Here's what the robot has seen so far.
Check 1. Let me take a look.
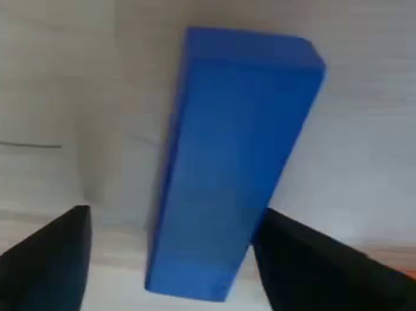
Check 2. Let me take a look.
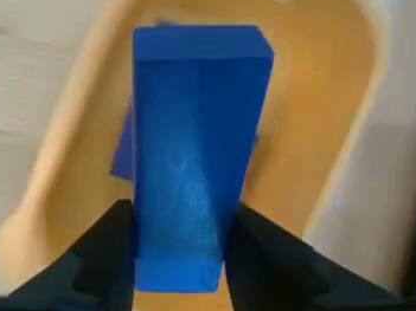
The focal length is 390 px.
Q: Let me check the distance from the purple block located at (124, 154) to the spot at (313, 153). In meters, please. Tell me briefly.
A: Close to 0.095 metres.
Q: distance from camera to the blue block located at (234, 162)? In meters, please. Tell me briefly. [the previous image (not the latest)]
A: Close to 0.075 metres.
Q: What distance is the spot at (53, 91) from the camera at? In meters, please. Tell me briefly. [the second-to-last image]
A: I'd estimate 0.083 metres.
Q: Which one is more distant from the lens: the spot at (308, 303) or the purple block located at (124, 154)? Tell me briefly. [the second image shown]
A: Farther: the purple block located at (124, 154)
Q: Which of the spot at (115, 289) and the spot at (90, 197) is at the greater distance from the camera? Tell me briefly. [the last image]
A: the spot at (90, 197)
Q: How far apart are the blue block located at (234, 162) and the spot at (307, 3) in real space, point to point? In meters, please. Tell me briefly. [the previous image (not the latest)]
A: Just about 0.032 metres.
